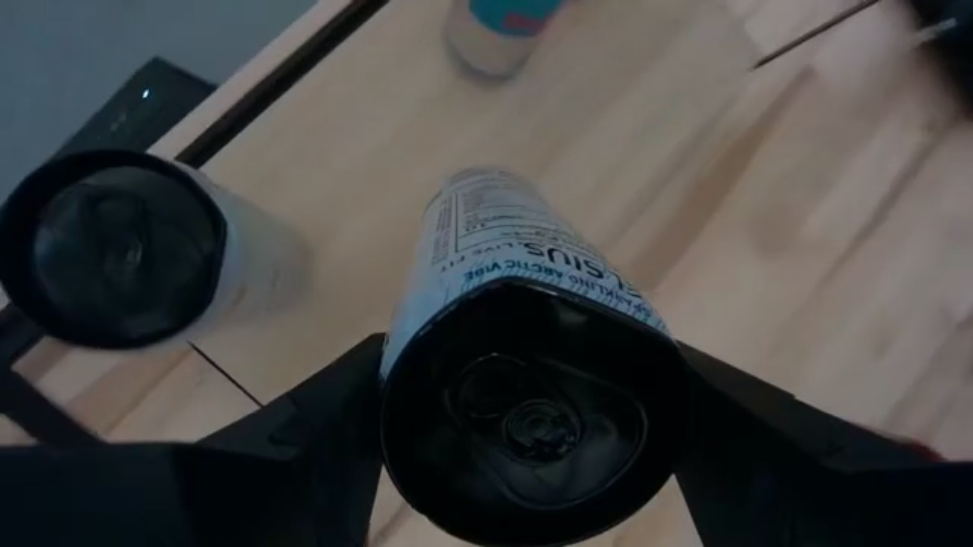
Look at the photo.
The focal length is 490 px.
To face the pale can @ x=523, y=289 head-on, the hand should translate 5 millimeters left and 27 millimeters up.
